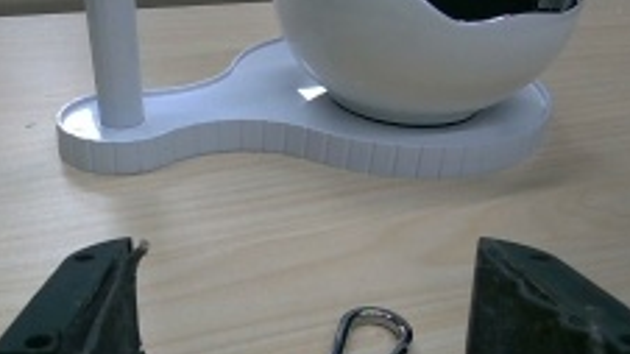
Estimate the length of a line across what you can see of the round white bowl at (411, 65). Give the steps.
True span ≈ 11.8 cm
Opposite edges: (278, 5), (565, 38)
Span in pixels = √((565 − 278)² + (38 − 5)²) = 289 px
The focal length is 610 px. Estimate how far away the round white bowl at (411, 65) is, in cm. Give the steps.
Depth = focal length × true span ÷ span in pixels = 610 × 11.8 ÷ 289 = 24.9 cm
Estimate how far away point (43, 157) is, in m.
0.265
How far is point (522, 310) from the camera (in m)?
0.083
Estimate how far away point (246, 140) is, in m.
0.275
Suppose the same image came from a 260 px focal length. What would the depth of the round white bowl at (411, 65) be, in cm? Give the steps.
Depth = focal length × true span ÷ span in pixels = 260 × 11.8 ÷ 289 = 10.6 cm
